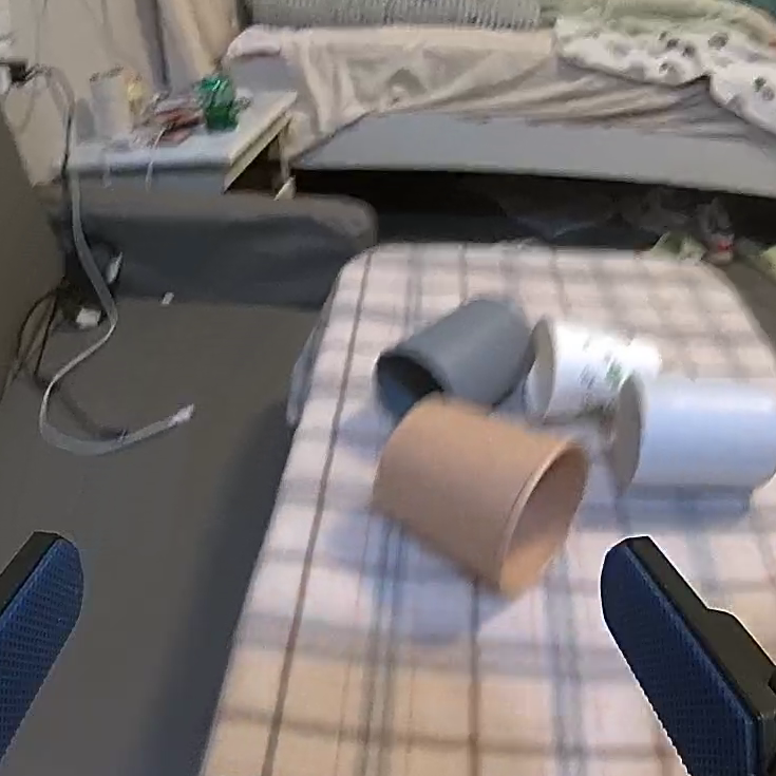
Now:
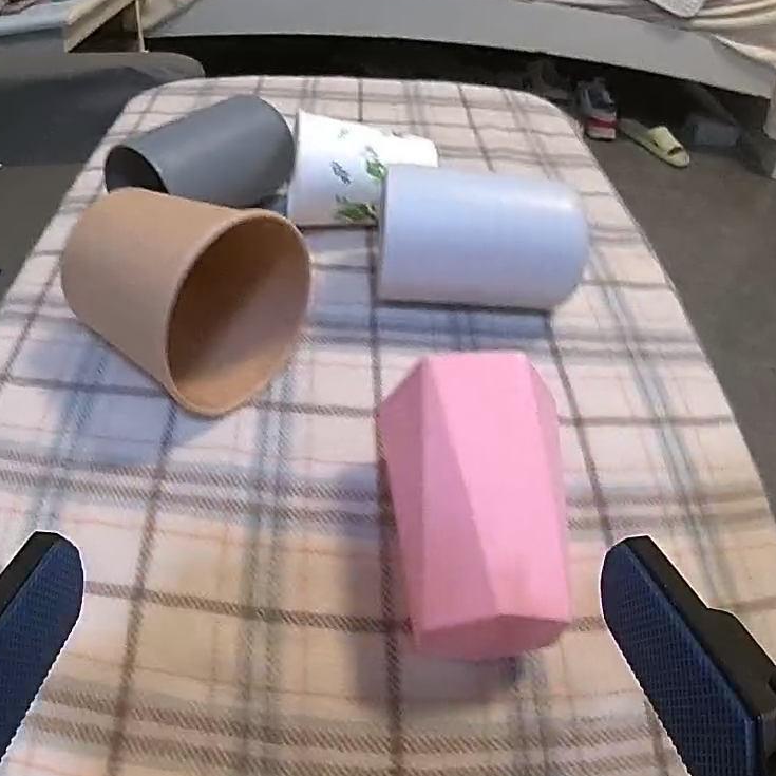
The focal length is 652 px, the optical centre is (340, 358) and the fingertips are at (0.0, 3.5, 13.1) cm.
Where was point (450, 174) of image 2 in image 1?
[675, 378]
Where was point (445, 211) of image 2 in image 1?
[686, 423]
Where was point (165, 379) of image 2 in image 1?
[489, 572]
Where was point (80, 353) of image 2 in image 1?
[378, 537]
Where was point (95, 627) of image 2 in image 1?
[441, 774]
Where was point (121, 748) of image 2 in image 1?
out of view
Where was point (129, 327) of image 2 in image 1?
[459, 532]
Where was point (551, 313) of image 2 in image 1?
[750, 492]
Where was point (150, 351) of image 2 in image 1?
[483, 552]
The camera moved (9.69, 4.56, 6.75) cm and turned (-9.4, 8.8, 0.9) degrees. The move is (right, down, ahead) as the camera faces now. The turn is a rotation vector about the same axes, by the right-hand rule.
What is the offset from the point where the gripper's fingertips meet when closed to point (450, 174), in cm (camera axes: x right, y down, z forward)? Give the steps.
In image 1: (675, 378)
Lens distortion: too large to triangulate
Depth ≈ 30.4 cm
Right of the camera ≈ 5.3 cm
Down from the camera ≈ -8.9 cm
From the fingertips = (right, down, depth) - fingertips = (5.3, -8.9, 30.4) - (0.0, 3.5, 13.1) = (5.3, -12.4, 17.3) cm
Would closing now pinch that exact spot? no
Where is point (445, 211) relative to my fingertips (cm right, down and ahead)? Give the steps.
In image 1: (686, 423)
Lens distortion: too large to triangulate
Depth ≈ 29.6 cm
Right of the camera ≈ 4.9 cm
Down from the camera ≈ -6.8 cm
From the fingertips = (right, down, depth) - fingertips = (4.9, -6.8, 29.6) - (0.0, 3.5, 13.1) = (4.9, -10.3, 16.5) cm
Would closing now pinch that exact spot? no
